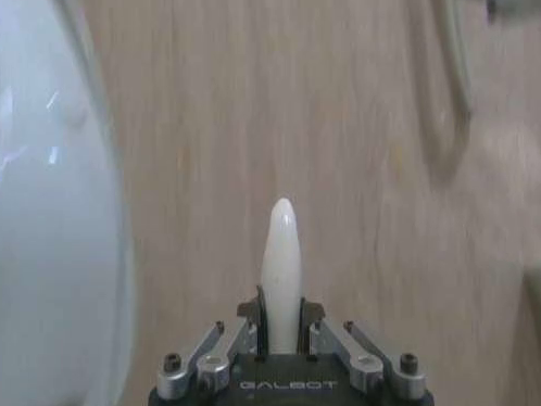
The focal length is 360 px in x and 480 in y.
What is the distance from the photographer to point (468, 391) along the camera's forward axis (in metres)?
0.438

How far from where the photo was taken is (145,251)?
0.597m

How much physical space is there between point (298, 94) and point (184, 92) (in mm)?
204

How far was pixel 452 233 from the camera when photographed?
1.511 ft

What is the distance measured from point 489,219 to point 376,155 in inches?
6.07

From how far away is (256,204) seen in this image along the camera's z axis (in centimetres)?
54.7

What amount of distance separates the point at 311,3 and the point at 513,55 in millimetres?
284

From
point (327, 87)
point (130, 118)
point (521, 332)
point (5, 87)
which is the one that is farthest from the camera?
point (130, 118)

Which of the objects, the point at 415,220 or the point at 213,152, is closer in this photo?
the point at 415,220

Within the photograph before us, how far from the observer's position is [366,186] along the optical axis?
49.9 centimetres

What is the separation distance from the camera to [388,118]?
499 mm

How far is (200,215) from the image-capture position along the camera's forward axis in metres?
0.575

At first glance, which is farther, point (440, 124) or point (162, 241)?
point (162, 241)

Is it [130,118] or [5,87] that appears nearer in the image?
[5,87]

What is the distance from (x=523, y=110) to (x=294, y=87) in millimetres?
305

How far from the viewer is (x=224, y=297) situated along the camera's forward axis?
0.549 m

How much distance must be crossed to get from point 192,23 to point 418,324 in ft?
1.674

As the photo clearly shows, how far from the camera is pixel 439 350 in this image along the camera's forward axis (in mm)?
452

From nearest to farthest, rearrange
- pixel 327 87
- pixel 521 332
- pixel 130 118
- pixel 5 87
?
pixel 5 87, pixel 521 332, pixel 327 87, pixel 130 118

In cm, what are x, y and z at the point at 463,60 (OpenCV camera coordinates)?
(25.9, -14.5, 47.6)

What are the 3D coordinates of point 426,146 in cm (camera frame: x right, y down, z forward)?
(21.1, -5.8, 48.0)

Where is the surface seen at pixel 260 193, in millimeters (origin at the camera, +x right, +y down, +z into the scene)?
(-18, -11, 546)
